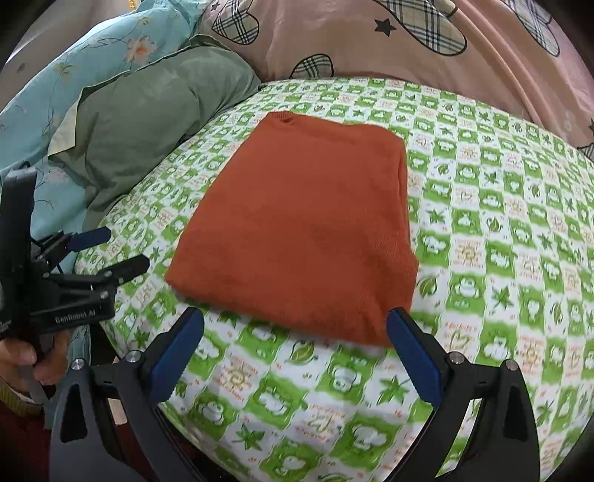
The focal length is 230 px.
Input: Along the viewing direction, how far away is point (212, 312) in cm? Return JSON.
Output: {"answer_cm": 20.9}
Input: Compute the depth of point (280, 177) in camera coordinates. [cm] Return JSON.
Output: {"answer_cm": 25.0}
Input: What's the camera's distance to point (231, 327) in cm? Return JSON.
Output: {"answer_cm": 19.7}
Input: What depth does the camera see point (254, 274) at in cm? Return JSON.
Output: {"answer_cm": 19.1}
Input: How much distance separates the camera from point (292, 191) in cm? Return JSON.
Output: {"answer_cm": 23.3}
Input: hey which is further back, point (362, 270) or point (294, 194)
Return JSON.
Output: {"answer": "point (294, 194)"}
